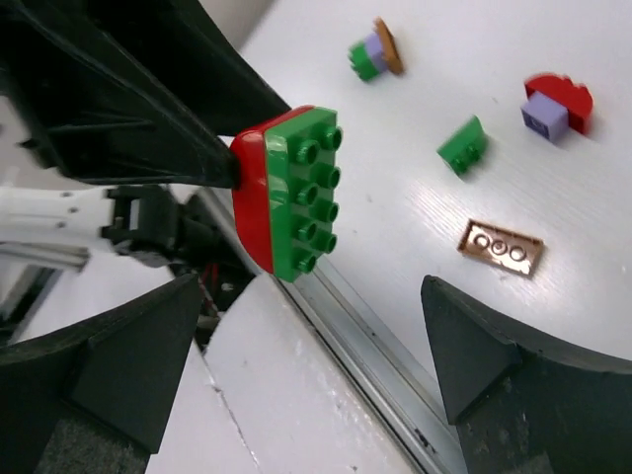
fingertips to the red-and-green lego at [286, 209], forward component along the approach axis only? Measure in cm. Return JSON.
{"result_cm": 1.3}
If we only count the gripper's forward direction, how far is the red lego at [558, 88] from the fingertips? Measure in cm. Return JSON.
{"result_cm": 22.3}
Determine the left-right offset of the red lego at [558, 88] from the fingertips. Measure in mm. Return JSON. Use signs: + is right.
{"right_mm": 202}
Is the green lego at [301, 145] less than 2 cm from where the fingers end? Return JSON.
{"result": false}
